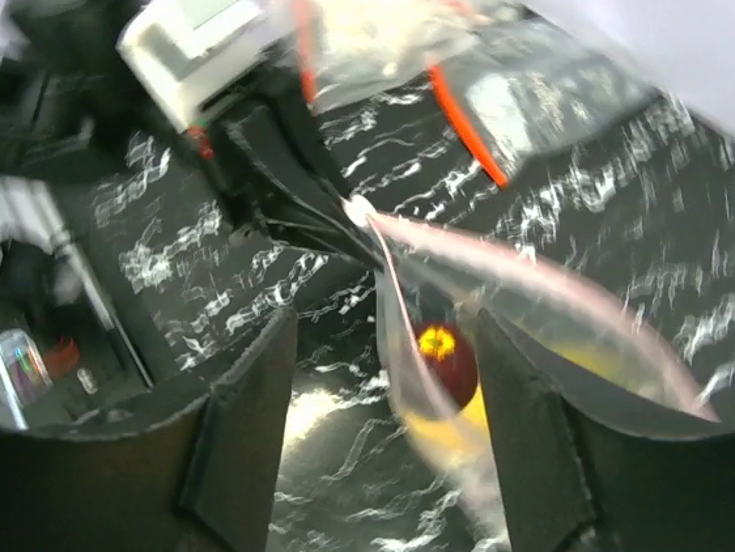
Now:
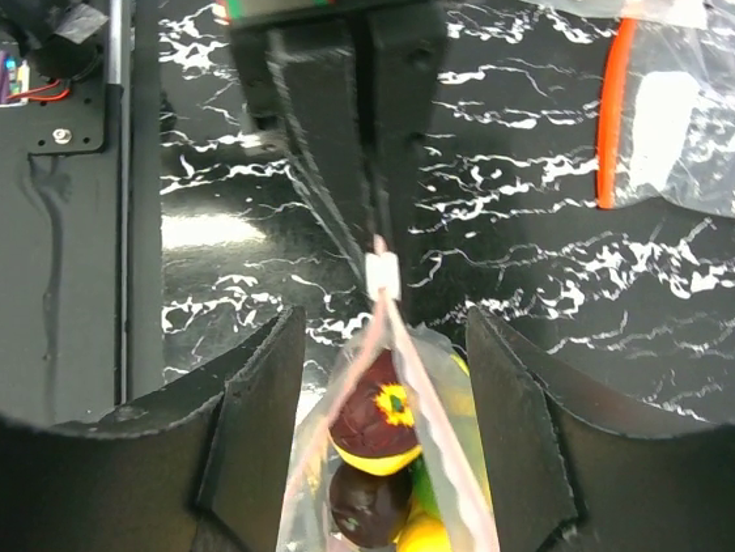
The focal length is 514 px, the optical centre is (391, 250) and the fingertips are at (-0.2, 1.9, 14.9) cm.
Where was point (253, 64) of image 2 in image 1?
[220, 150]
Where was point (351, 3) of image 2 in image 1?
[249, 89]
